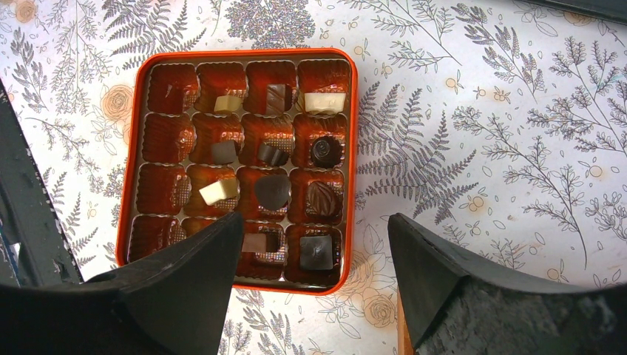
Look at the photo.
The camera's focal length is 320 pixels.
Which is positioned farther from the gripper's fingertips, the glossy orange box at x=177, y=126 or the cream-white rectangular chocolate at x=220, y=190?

glossy orange box

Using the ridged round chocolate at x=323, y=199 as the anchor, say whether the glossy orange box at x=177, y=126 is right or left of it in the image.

left

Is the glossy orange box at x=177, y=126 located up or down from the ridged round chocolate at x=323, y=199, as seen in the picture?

up

